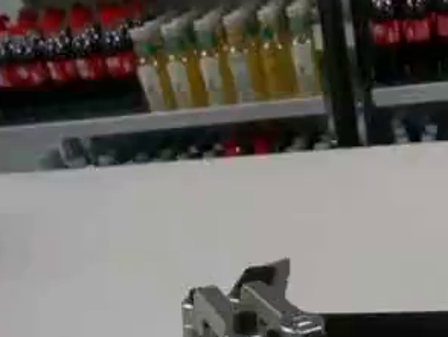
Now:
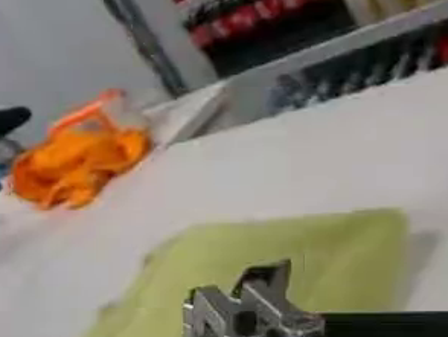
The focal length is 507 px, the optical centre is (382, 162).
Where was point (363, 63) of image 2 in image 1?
[150, 146]
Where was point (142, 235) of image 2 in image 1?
out of view
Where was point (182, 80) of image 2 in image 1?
out of view
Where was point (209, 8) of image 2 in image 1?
out of view
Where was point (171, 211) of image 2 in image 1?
out of view
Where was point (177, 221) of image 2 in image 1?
out of view
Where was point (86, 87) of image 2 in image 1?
out of view
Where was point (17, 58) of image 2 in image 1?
out of view
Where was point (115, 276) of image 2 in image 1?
out of view
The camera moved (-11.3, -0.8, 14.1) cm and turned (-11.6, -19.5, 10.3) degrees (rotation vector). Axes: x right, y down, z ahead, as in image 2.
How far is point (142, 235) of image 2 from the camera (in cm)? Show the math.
In image 1: out of view, so can't triangulate
Depth ≈ 56.4 cm
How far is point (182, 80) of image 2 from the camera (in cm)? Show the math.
In image 1: out of view, so can't triangulate
Depth ≈ 208.7 cm
